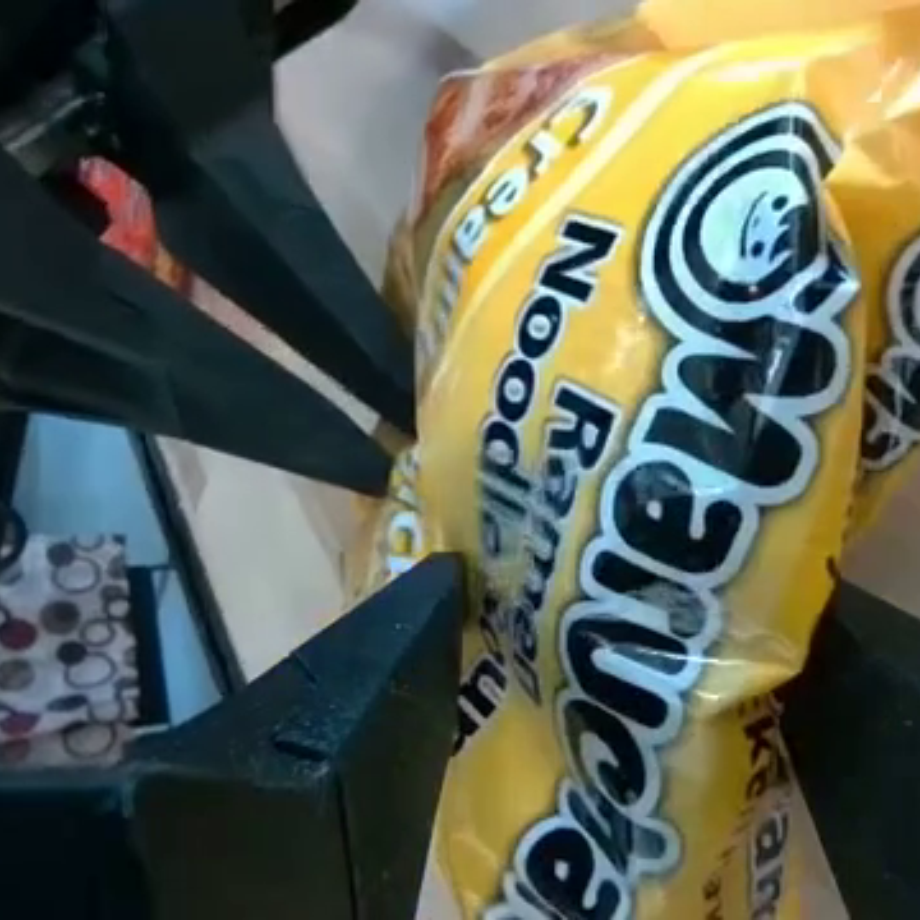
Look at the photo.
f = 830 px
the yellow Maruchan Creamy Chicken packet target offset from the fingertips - Right 8 mm, up 52 mm, back 17 mm
